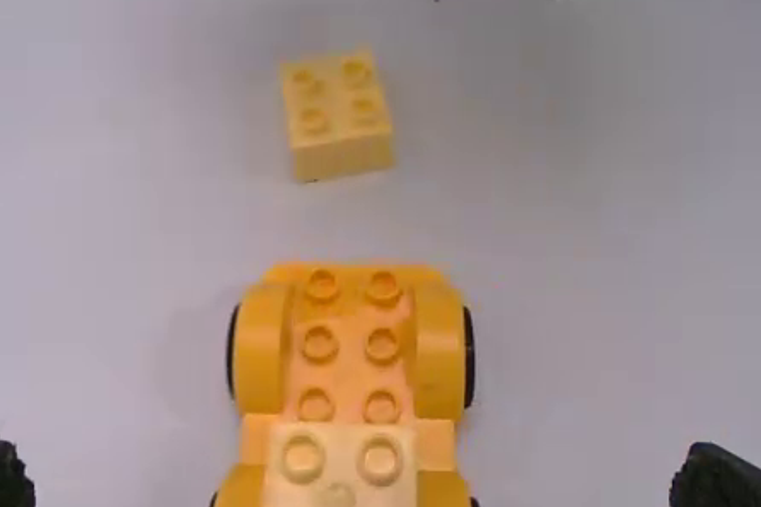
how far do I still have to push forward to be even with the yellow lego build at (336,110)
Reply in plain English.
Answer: Counting only the direction the gripper points, the yellow lego build at (336,110) is ahead of the jaw tips by 13.7 centimetres.
